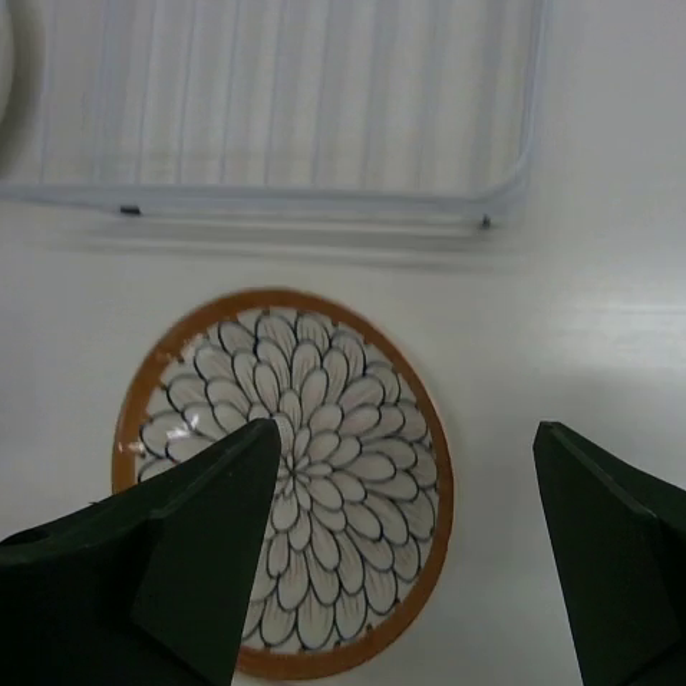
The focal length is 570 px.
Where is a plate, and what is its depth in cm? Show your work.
Position in the image: (362, 510)
Edge pixels: (185, 319), (404, 628)
Apparent size = √((404 − 185)² + (628 − 319)²) = 379 px
Real size ≈ 21.1 cm
Depth = focal length × real size ÷ apparent size = 570 × 21.1 ÷ 379 = 31.7 cm
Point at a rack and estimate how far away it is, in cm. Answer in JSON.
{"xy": [375, 108], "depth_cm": 33.0}
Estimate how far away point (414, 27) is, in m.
0.326
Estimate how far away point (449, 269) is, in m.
0.312
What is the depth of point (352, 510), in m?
0.320
